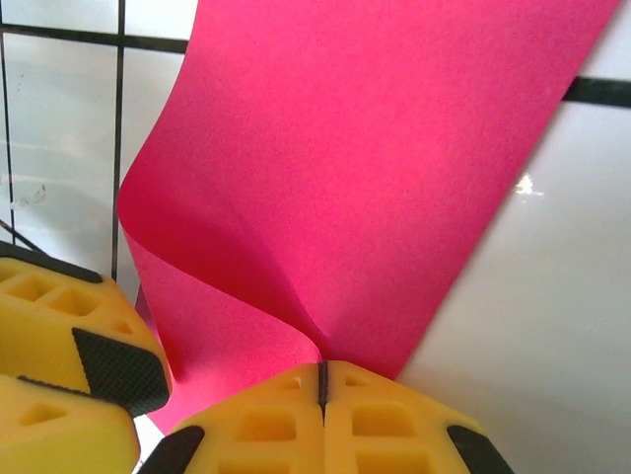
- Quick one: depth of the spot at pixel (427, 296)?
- 8.1 centimetres
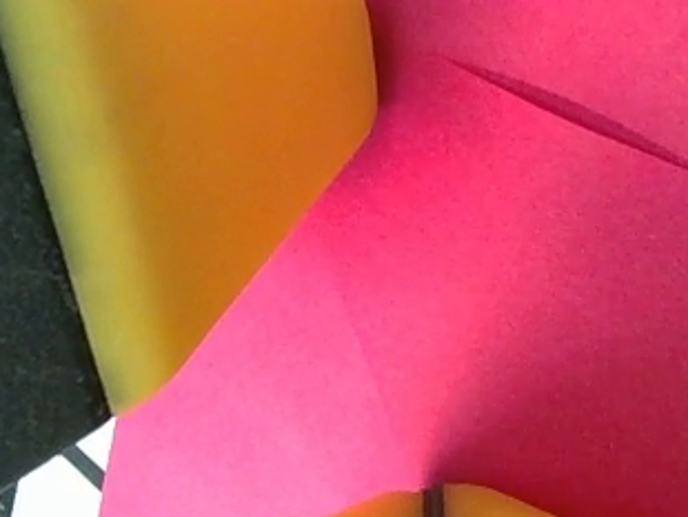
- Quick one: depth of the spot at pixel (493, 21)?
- 8.0 centimetres
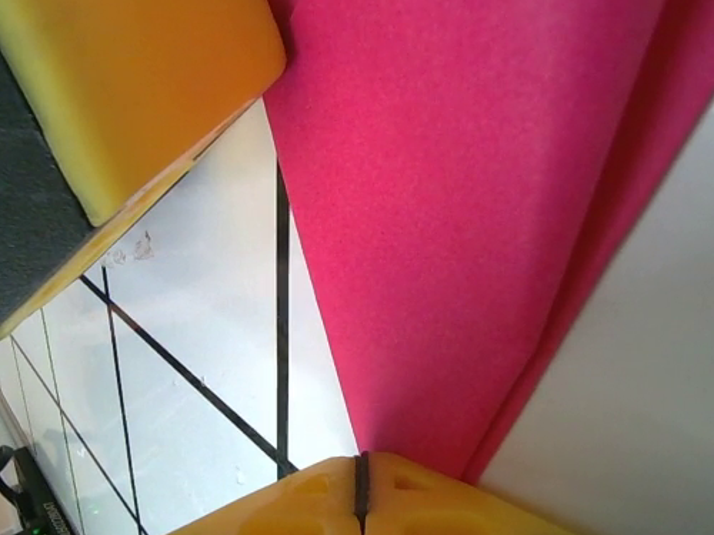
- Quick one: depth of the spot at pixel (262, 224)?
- 10.7 centimetres
